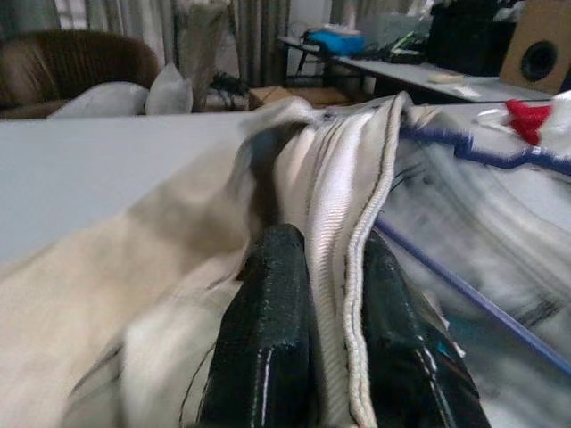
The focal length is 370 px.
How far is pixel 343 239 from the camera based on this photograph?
7.7 centimetres

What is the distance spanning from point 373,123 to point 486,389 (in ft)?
0.486

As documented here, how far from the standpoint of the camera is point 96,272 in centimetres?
22.8

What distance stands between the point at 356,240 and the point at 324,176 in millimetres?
31

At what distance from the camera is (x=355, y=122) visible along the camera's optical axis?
0.121 m

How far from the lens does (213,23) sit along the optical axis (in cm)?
121.7

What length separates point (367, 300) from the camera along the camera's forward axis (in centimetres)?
6.3

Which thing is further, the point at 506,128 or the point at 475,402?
the point at 506,128

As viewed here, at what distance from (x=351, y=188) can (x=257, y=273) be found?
0.119 feet

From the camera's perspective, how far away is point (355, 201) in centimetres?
8.6

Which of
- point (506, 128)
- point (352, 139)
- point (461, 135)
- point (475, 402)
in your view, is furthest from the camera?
point (506, 128)

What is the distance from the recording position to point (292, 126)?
0.148 meters

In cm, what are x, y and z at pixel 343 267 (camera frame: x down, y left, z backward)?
(1.0, -1.0, -7.0)

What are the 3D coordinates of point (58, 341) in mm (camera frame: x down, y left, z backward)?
(64, 117, -184)

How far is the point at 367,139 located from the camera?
0.361ft

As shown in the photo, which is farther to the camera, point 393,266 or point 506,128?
point 506,128

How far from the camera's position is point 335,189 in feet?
0.301

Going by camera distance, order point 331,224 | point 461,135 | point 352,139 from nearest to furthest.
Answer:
point 331,224 < point 352,139 < point 461,135

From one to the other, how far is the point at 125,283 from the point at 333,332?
0.188 m

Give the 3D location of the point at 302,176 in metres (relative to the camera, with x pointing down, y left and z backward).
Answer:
(-0.013, -0.004, -0.121)

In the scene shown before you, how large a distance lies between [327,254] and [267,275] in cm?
1.5
